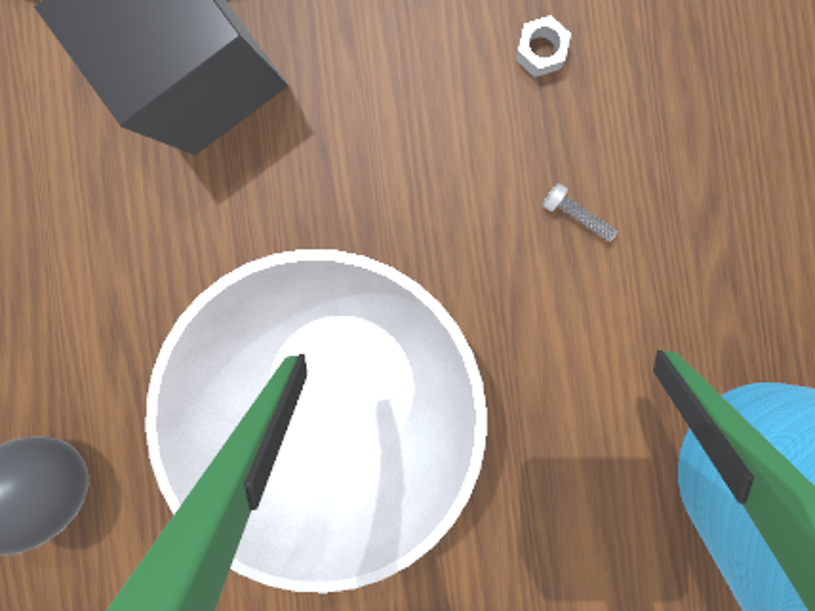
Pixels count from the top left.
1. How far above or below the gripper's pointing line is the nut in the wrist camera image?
up 0.073 meters
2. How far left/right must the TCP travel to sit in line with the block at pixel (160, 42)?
left 0.086 meters
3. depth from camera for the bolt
0.173 meters
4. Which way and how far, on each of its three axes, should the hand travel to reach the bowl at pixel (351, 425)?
left 0.040 meters, down 0.053 meters, forward 0.038 meters
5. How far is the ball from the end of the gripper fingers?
0.147 meters
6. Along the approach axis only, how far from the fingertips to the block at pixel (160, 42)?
0.051 meters
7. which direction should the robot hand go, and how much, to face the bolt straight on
right 0.038 meters, up 0.017 meters
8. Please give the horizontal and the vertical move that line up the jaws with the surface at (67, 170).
left 0.144 meters, up 0.027 meters
